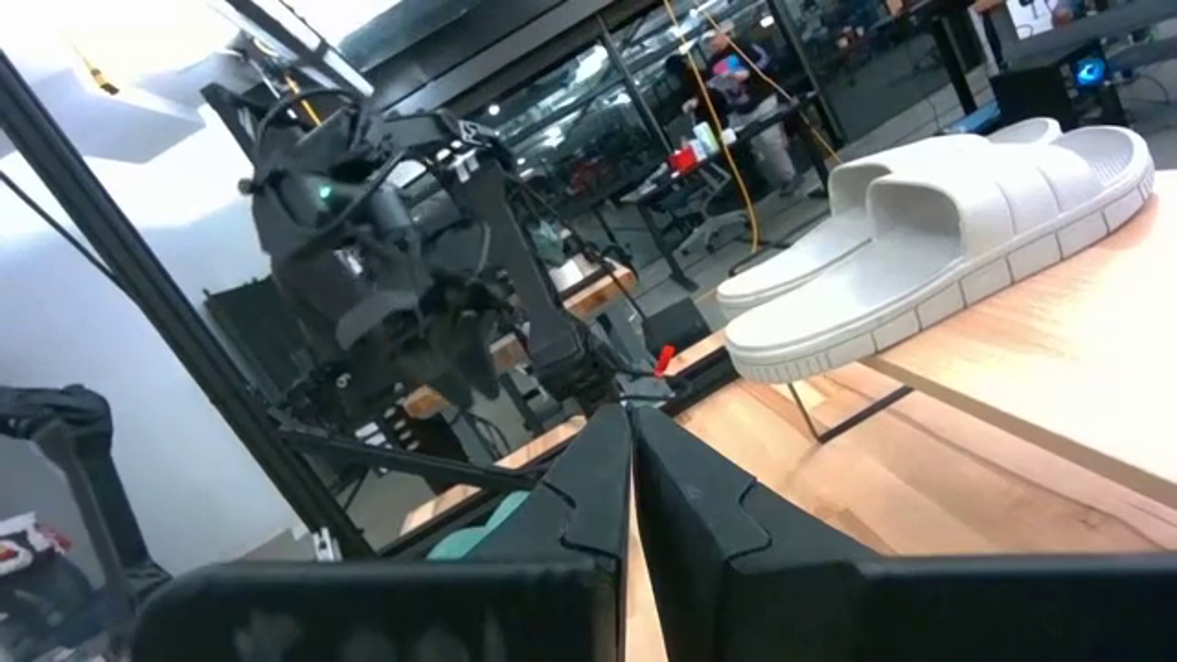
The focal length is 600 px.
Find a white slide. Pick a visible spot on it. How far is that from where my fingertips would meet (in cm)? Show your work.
Where the fingertips would meet: pixel (643, 427), depth ~ 10.9 cm
White slide: pixel (982, 219), depth ~ 30.1 cm
Forward = object depth - fingertip depth = 30.1 - 10.9 = 19.2 cm
Right of the fingertips ~ 19.1 cm
Down from the fingertips ~ -7.2 cm
Total distance = sqrt(forward**2 + right**2 + down**2) = sqrt(19.2**2 + 19.1**2 + (-7.2)**2) = 28.0 cm
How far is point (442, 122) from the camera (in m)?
0.629
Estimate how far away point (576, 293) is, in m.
1.798
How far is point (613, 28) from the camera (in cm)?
445.8
